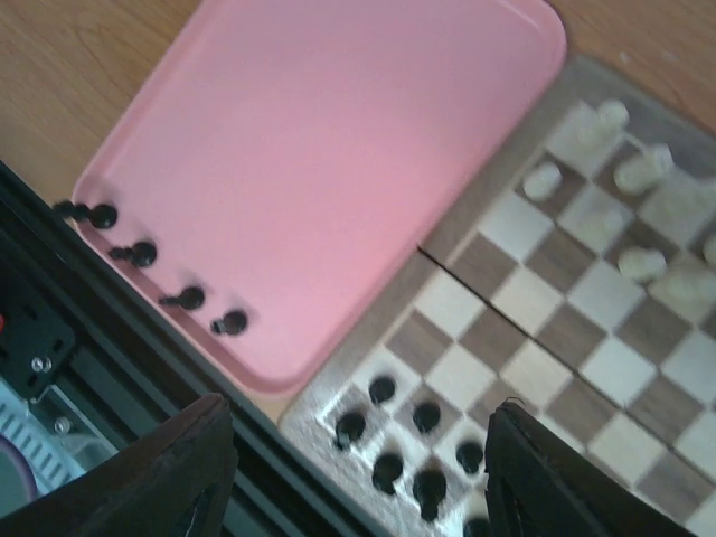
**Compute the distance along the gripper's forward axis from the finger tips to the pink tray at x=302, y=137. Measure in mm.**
Looks like 234 mm.

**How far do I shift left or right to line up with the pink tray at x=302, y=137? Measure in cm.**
Around 4 cm to the left.

